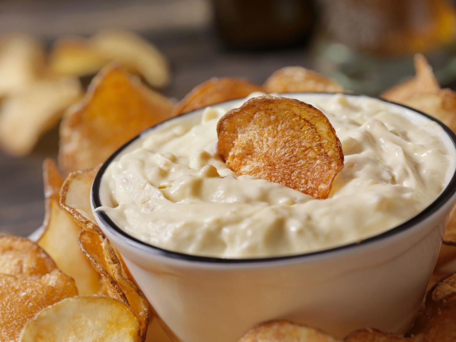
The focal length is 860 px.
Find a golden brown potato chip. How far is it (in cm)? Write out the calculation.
Pixel: (65, 237)
Endpoints: (43, 163), (85, 293)
Size in the image = √((85 − 43)² + (293 − 163)²) = 137 px
Actual size ≈ 4.5 cm
Depth = focal length × actual size / size in the image = 860 × 4.5 / 137 = 28.2 cm
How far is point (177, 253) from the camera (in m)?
0.210
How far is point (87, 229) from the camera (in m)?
0.243
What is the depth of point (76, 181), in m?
0.264
